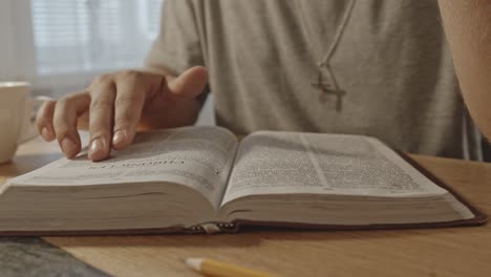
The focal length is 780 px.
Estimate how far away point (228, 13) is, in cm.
81.5
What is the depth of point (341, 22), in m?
0.741
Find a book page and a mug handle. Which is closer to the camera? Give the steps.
Book page: at (151, 162), depth ≈ 48.3 cm
Mug handle: at (30, 118), depth ≈ 71.4 cm
Compare the depths: 48.3 < 71.4
Closer to the camera: book page
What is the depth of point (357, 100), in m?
0.734
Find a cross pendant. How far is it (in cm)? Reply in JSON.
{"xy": [328, 90], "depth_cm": 75.0}
